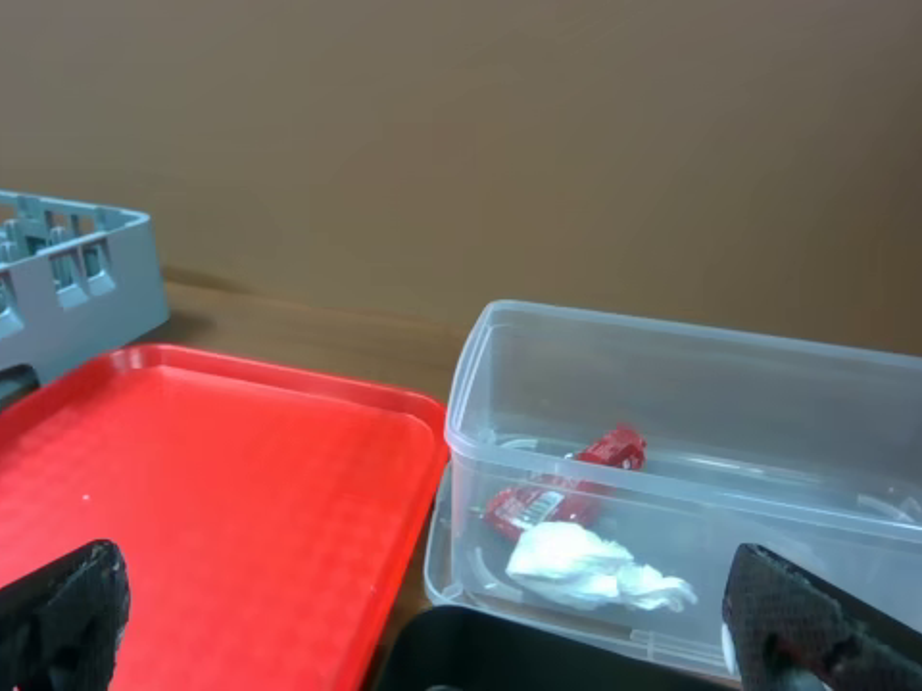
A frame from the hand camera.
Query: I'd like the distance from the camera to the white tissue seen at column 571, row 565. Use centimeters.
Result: About 29.5 centimeters
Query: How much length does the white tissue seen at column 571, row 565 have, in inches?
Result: About 2.8 inches
